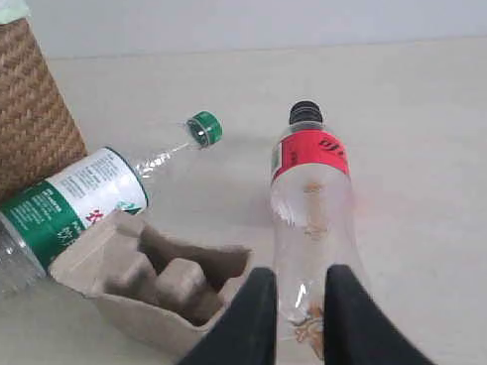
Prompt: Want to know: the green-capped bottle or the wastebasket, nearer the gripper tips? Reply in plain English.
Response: The green-capped bottle, it's closer.

